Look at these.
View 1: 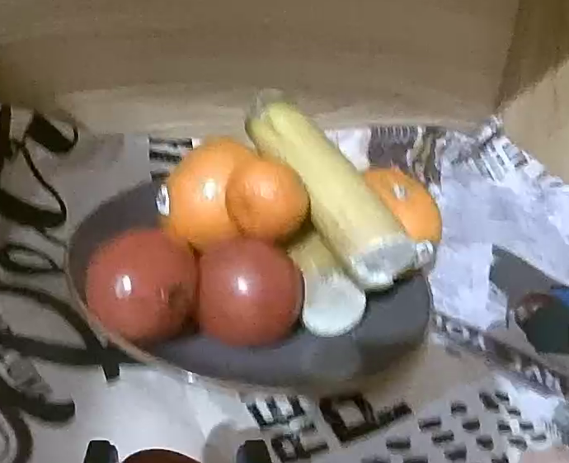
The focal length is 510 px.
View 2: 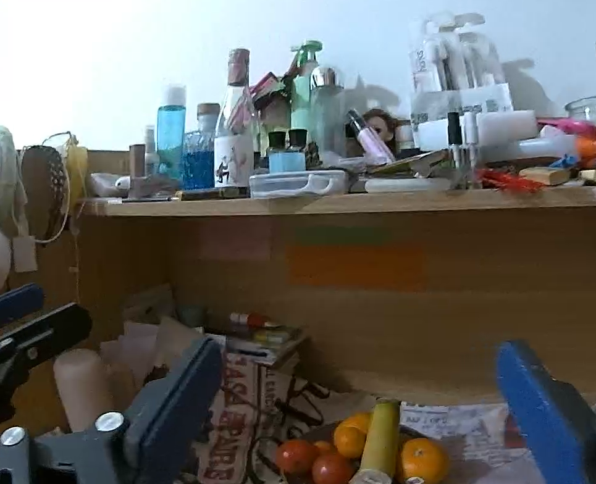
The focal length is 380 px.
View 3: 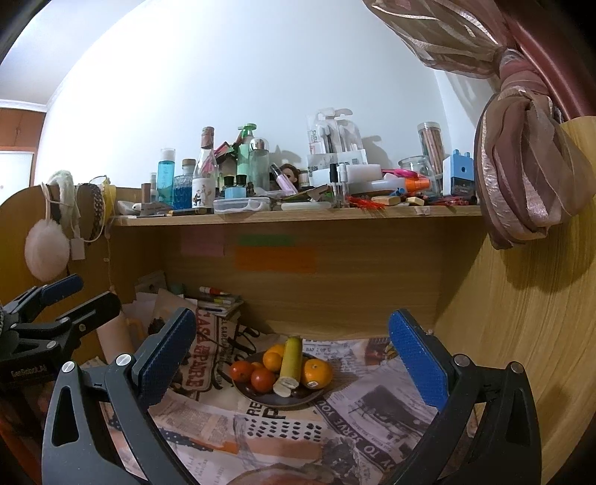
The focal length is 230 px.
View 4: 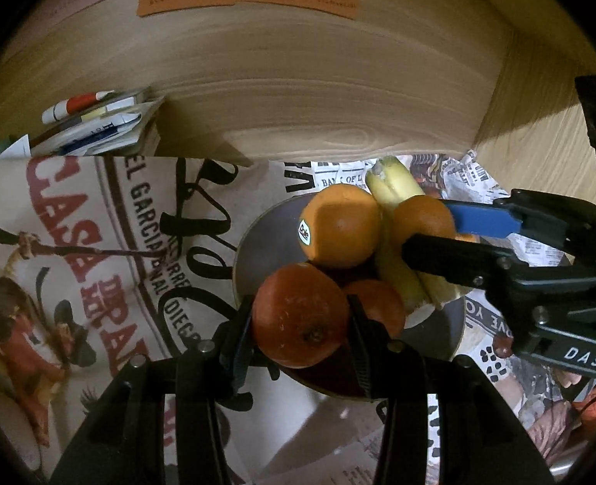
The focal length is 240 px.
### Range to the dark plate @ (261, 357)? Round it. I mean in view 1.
approximately 22 cm

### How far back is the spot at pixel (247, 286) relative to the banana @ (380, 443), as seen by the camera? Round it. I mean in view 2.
approximately 27 cm

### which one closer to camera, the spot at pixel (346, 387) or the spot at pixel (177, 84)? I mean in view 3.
the spot at pixel (346, 387)

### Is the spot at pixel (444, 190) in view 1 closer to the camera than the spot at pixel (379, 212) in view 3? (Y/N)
N

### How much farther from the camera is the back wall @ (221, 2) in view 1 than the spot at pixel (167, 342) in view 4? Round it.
21 cm

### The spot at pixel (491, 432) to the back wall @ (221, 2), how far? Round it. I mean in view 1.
approximately 33 cm

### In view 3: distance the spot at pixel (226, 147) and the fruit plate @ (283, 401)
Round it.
approximately 56 cm

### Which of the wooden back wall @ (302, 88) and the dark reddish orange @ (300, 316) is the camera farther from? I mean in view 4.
the wooden back wall

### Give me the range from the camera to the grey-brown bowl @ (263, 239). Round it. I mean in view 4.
approximately 19 cm

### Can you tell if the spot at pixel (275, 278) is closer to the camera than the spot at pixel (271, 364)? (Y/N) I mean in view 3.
N

